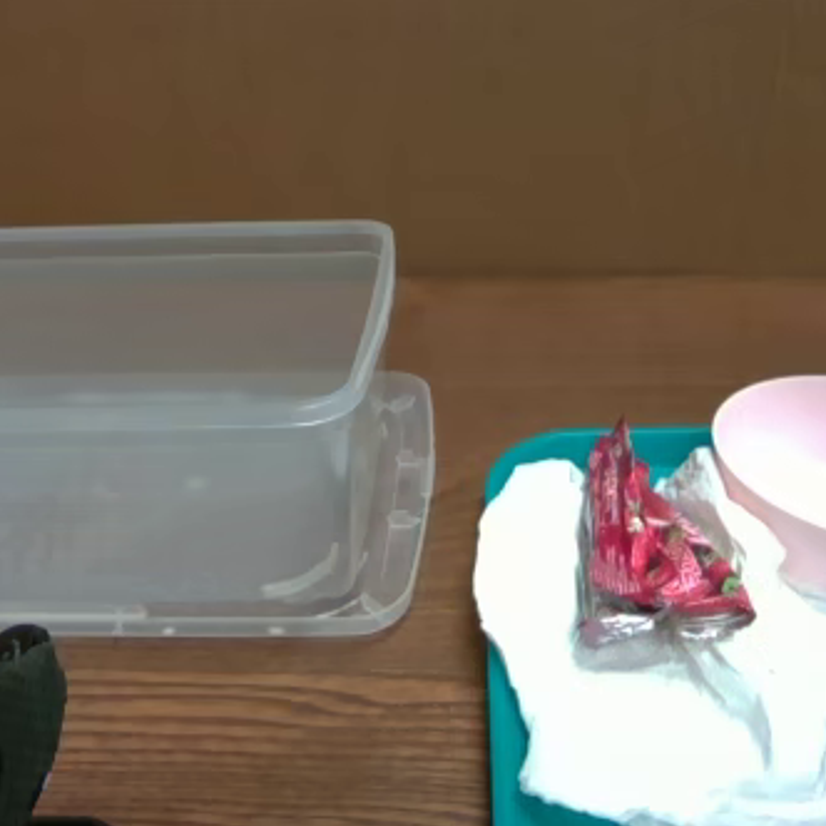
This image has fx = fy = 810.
(1) Tell me whether the white napkin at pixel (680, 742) is above or below the gripper axis in the wrist view, and how far. Measure in centimeters. Reply in plain English.
Solution: In the eye-in-hand camera, the up/down gap between the gripper's aim and the white napkin is 14.1 cm down.
(2) Relative to where the hand is now, is the white napkin left or right? Reply in plain English.
Solution: With the gripper as reference, the white napkin sits to the right.
(3) How much approach distance remains between the fingertips and the red snack wrapper? Measure in centimeters. Reply in plain English.
Solution: Only counting the approach direction, the red snack wrapper is forward of the fingertip plane by 16.6 cm.
(4) The red snack wrapper, relative to the gripper: left side or right side? Reply in plain English.
Solution: Relative to the gripper, the red snack wrapper is on the right.
(5) Along the direction of approach, how far does the white napkin lie ahead of the tips? Measure in centimeters. Reply in plain English.
Solution: Looking down the gripper's axis, the fingertips are behind the white napkin by 10.9 cm.
